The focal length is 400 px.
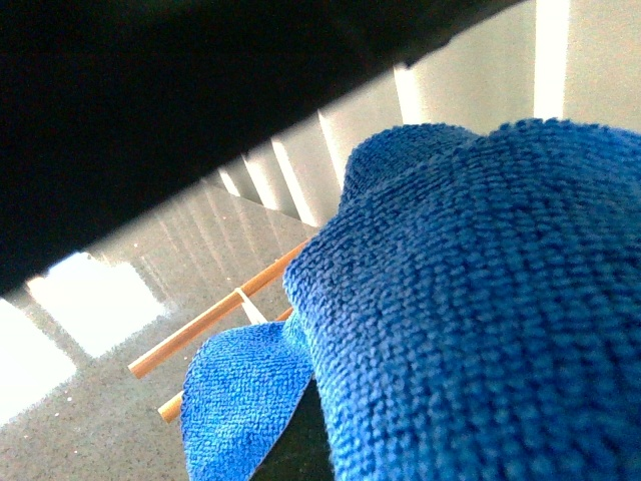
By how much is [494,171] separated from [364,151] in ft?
0.125

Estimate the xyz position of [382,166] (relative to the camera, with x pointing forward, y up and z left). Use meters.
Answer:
(0.086, 0.017, -0.013)

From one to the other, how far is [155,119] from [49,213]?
0.083 feet

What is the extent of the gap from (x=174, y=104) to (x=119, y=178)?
0.017 m

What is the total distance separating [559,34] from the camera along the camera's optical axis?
28.5 cm

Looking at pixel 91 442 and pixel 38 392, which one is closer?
pixel 91 442

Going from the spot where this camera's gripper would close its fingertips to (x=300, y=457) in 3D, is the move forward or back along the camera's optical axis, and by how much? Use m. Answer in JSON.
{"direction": "back", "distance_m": 0.042}

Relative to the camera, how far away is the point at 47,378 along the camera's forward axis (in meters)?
0.524

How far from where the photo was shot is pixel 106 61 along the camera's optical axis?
62mm

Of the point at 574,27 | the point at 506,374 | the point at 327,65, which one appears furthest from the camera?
the point at 574,27

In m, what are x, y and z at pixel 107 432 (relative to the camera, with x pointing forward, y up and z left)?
(0.423, -0.200, 0.228)

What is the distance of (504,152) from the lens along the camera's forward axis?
63mm

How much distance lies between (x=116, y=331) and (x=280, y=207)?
317mm

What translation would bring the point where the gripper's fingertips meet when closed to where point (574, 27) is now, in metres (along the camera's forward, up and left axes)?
(0.176, 0.175, -0.169)

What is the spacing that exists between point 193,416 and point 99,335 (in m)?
0.542

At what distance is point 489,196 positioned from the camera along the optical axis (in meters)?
0.060

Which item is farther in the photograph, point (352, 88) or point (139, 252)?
point (139, 252)

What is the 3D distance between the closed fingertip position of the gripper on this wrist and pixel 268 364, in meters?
0.025

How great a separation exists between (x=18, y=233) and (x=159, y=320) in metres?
0.523

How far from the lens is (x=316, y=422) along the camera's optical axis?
64mm

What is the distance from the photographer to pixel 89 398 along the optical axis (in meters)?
0.471

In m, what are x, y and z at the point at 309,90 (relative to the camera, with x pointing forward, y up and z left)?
(0.085, 0.033, 0.002)

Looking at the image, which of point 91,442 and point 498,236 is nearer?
point 498,236

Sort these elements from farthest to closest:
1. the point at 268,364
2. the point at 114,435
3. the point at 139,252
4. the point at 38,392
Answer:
the point at 139,252 → the point at 38,392 → the point at 114,435 → the point at 268,364

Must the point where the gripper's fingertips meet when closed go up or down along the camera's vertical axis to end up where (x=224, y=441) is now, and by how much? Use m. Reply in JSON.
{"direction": "down", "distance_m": 0.028}

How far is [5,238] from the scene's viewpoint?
0.068m

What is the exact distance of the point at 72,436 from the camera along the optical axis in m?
0.432
